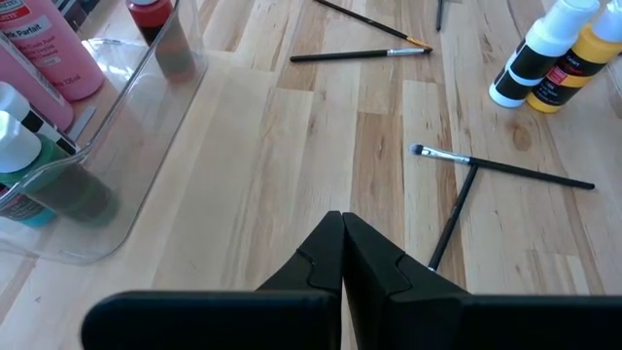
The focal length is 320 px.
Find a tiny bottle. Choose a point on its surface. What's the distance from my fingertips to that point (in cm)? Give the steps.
Where the fingertips would meet: at (342, 232), depth ~ 11.0 cm
Tiny bottle: at (551, 35), depth ~ 24.4 cm
Ahead = object depth - fingertip depth = 24.4 - 11.0 = 13.4 cm
Right of the fingertips ~ 17.7 cm
Down from the fingertips ~ -13.1 cm
Total distance = sqrt(ahead**2 + right**2 + down**2) = sqrt(13.4**2 + 17.7**2 + (-13.1)**2) = 25.8 cm
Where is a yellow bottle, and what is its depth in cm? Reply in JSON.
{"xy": [597, 48], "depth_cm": 24.5}
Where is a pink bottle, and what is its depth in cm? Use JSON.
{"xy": [35, 27], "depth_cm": 23.8}
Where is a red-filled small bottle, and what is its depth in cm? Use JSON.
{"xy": [150, 16], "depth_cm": 25.1}
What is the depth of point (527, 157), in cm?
28.0
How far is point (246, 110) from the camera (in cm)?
30.0
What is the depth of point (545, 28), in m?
0.245
